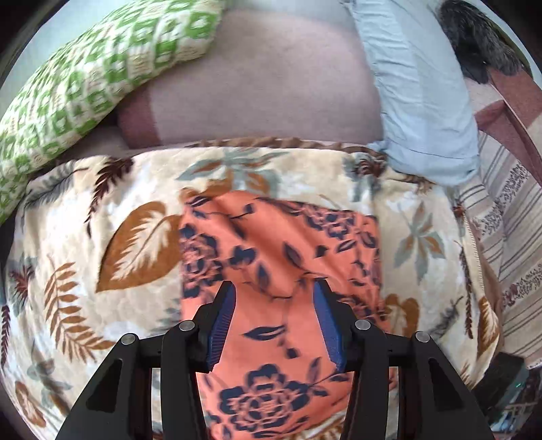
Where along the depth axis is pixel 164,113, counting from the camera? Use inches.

12.9 inches

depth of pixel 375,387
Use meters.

0.045 meters

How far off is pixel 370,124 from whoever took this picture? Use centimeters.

39.2 centimeters

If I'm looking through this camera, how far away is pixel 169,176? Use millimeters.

314 millimeters

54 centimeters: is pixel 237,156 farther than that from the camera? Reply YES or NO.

NO

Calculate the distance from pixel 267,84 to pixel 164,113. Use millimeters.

204 millimeters

